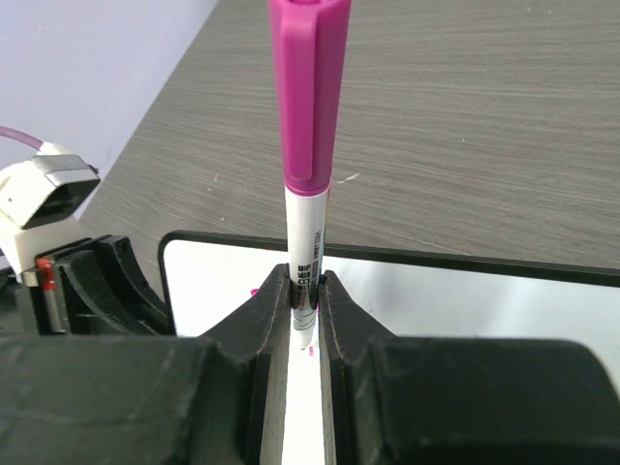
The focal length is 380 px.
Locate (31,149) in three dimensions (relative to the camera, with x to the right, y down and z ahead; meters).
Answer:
(-0.420, -0.124, 0.563)

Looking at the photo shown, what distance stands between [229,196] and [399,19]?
29.1cm

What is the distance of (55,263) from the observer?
22.5 cm

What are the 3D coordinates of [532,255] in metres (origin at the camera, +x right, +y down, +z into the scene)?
(0.165, 0.017, 0.282)

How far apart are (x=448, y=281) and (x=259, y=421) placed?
4.75 inches

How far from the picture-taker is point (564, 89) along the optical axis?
1.053ft

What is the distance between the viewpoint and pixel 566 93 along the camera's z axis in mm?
318

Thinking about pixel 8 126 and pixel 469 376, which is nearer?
pixel 469 376

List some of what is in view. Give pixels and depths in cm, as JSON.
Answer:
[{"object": "marker", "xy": [308, 116], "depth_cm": 6.7}]

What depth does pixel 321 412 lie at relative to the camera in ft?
0.698

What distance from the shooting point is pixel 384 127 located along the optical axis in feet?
1.288

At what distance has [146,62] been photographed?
2.169 ft

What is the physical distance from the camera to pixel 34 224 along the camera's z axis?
0.231m

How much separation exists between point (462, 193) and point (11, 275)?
349mm

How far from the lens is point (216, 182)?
1.572 feet

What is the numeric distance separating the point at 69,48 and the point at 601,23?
2.196ft

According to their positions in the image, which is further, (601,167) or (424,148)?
(424,148)

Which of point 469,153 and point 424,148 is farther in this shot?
point 424,148
